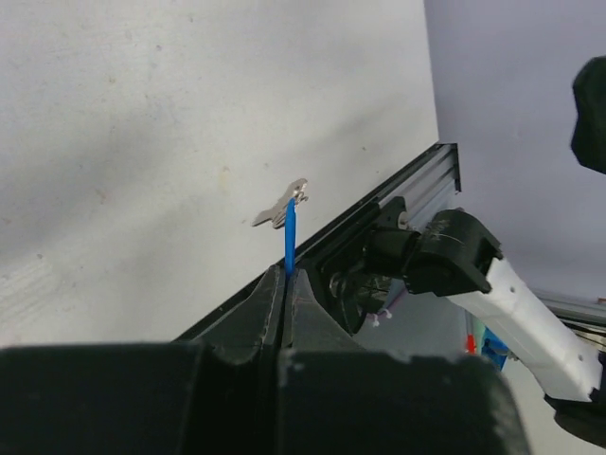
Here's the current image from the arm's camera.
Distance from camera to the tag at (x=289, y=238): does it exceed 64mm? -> Yep.
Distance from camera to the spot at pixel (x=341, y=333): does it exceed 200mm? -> Nope.
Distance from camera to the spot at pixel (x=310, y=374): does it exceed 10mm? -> Yep.
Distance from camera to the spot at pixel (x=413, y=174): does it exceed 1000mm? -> Nope.
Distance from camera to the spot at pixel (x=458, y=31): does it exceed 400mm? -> Yep.
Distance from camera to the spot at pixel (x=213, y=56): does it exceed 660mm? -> Nope.
